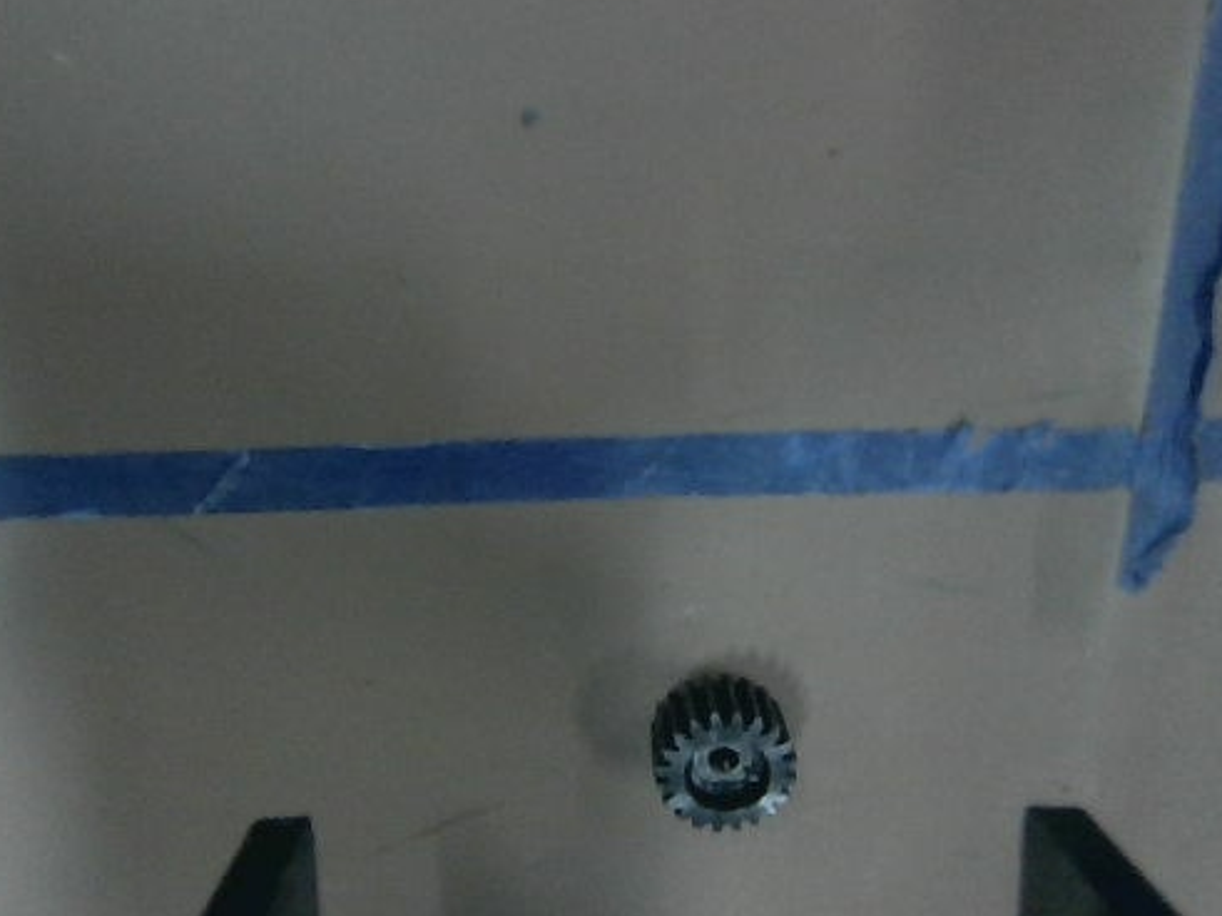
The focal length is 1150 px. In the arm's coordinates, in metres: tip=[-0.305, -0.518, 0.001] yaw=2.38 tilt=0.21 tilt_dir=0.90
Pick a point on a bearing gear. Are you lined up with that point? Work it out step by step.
Bearing gear: at (722, 743)
Going straight down, the gripper lands at: (649, 749)
Gap right in the picture ≈ 0.012 m
Gap up in the picture ≈ 0.000 m
Picture right, in the arm's axes = (cos(yaw), sin(yaw)) = (cos(2.38), sin(2.38)) = (-0.724, 0.690)
Picture up, in the arm's axes = (-sin(yaw), cos(yaw)) = (-0.690, -0.724)
Move = gap right · picture right + gap up · picture up = 0.012 · (-0.724, 0.690) + 0.000 · (-0.690, -0.724) = (-0.009, 0.008) m
Goal = tip + move = (-0.305, -0.518) + (-0.009, 0.008) = (-0.314, -0.510) m
Length of the move = √((-0.009)² + 0.008²) = 0.012 m
Lined up (within 0.02 m)? 0.012 < 0.02, so yes
